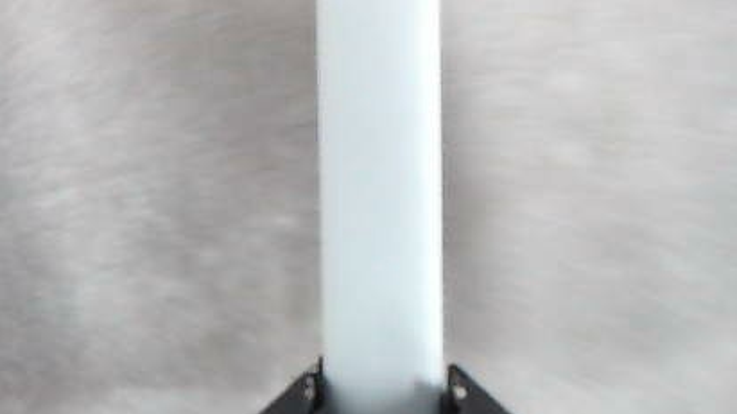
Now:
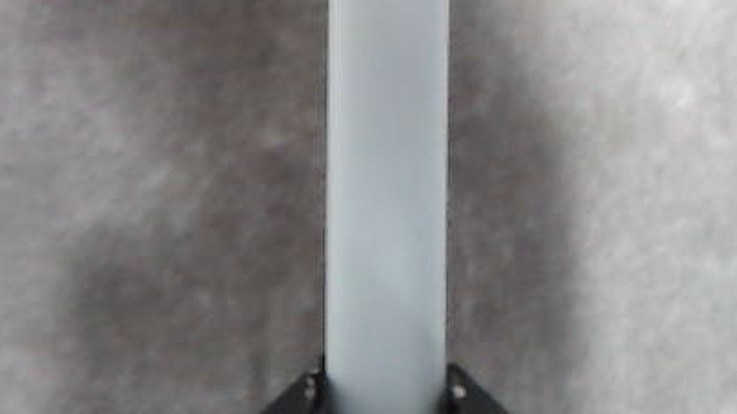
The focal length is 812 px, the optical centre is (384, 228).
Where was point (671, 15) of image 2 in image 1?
[563, 99]
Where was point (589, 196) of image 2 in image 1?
[514, 242]
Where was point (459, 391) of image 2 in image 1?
on the gripper
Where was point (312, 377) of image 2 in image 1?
on the gripper
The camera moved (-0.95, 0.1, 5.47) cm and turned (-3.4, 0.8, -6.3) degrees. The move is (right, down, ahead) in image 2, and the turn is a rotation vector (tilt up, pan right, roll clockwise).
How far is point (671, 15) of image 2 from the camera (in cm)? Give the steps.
Same point in image 1: (563, 99)
Lens distortion: small
Without the rotation = (563, 99) rotated by (3.4, -0.8, 6.3) degrees = (569, 70)
Disparity in x = 569 − 671 = -102 px
Pixels from centre = 569 − 384 = 185 px
Depth = (focal length × move right − pixels from centre × move ahead) / disparity = (812 × (-0.95) − 185 × 5.47) / (-102) = (-771.4 − 1011.95) / (-102) = -1783.35 / (-102) = 17.5 cm
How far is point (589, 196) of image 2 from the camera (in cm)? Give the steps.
Same point in image 1: (514, 242)
Lens distortion: small
Without the rotation = (514, 242) rotated by (3.4, -0.8, 6.3) degrees = (503, 207)
Disparity in x = 503 − 589 = -86 px
Pixels from centre = 503 − 384 = 119 px
Depth = (focal length × move right − pixels from centre × move ahead) / disparity = (812 × (-0.95) − 119 × 5.47) / (-86) = (-771.4 − 650.93) / (-86) = -1422.33 / (-86) = 16.5 cm
